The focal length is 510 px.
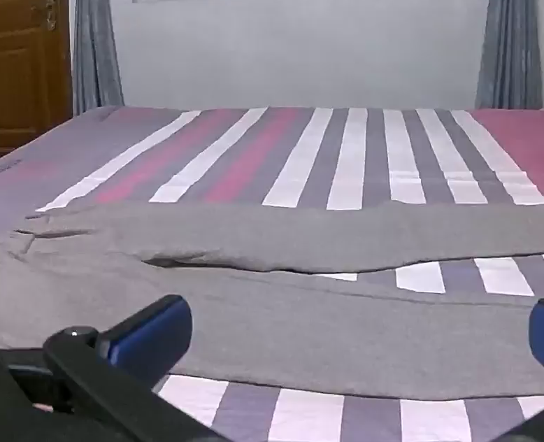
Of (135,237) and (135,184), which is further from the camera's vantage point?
(135,184)

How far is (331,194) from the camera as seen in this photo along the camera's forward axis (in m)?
0.86

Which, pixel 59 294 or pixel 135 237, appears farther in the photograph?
pixel 135 237

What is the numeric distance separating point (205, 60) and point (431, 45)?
100.3 cm

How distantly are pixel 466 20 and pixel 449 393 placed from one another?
2.04 m

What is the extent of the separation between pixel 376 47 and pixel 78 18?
1.34 meters

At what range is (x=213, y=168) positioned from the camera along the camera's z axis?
102.4 centimetres

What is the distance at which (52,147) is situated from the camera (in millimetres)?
1230

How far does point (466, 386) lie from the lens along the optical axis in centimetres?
40.8

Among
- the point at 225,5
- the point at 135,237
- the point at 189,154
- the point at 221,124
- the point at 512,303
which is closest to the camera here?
the point at 512,303

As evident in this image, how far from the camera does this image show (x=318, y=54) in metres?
2.16

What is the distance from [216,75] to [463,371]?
2013 mm

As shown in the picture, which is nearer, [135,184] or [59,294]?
[59,294]

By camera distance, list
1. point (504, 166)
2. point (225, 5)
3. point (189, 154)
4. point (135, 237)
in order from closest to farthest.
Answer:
point (135, 237) < point (504, 166) < point (189, 154) < point (225, 5)

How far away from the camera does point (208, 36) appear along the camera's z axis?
218.8 cm

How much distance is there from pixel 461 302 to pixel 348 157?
569mm

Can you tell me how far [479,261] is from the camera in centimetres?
61.3

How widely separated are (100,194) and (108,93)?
1.45m

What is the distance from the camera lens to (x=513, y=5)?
1885mm

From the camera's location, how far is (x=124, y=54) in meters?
2.25

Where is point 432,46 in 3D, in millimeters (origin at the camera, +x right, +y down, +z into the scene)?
(686, -759, 2084)

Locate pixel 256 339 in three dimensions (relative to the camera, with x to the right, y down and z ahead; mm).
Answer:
(-17, 117, 504)

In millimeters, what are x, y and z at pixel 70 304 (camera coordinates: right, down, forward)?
(-234, 98, 560)
